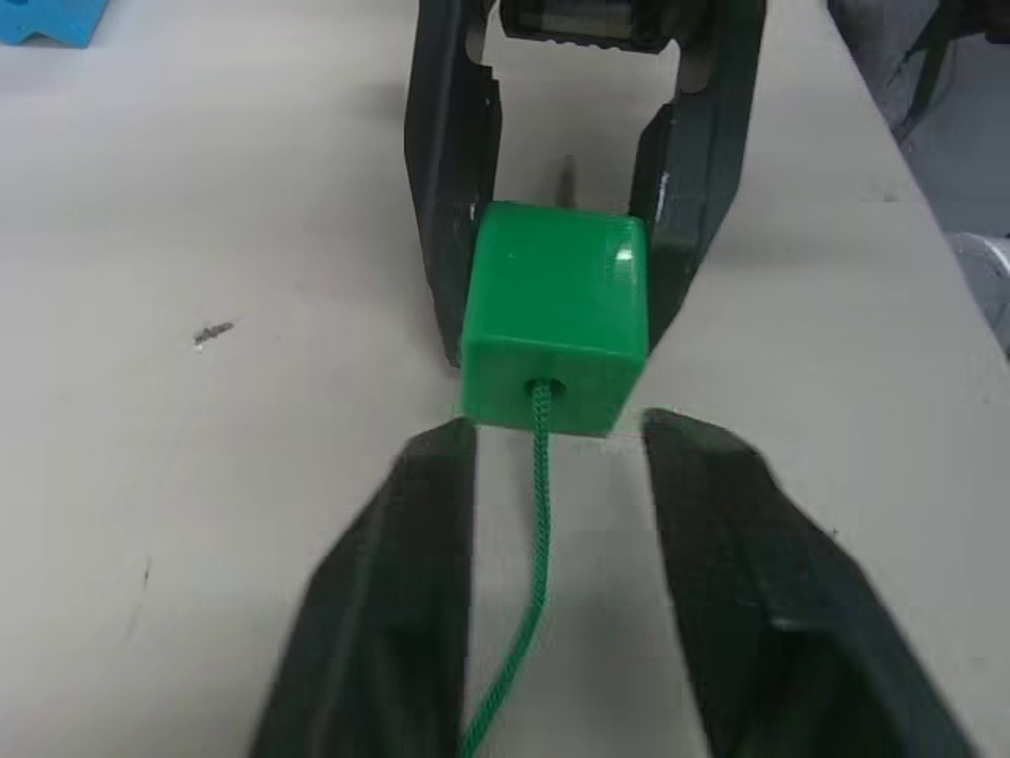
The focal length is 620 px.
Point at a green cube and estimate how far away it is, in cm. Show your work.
Position in the image: (556, 319)
Edges: (466, 310), (648, 331)
Apparent span = √((648 - 466)² + (331 - 310)²) = 183 px
Real span ≈ 2.8 cm
Depth = focal length × real span / apparent span = 620 × 2.8 / 183 = 9.5 cm
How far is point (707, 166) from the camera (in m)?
0.10
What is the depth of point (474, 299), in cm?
9.5
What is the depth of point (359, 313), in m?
0.13
